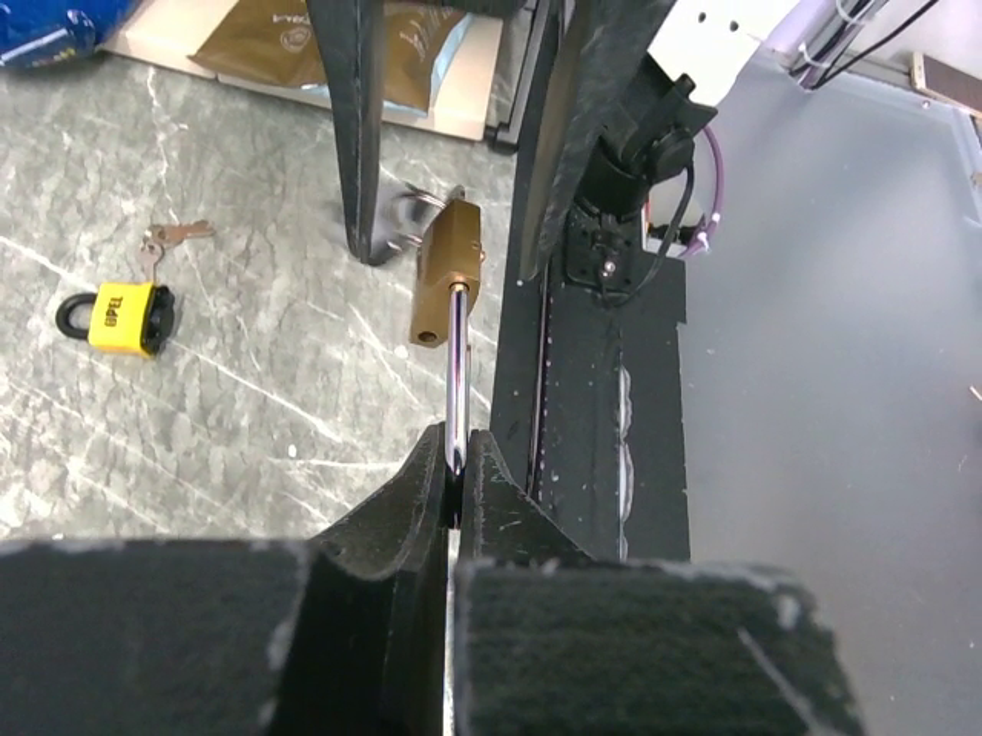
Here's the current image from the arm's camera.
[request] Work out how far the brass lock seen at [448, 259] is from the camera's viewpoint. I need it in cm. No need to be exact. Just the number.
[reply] 14
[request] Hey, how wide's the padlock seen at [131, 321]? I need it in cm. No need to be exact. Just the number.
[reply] 5
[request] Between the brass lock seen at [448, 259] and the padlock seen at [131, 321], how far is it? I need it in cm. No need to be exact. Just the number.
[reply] 33
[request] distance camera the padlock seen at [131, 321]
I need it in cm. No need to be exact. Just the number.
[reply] 39
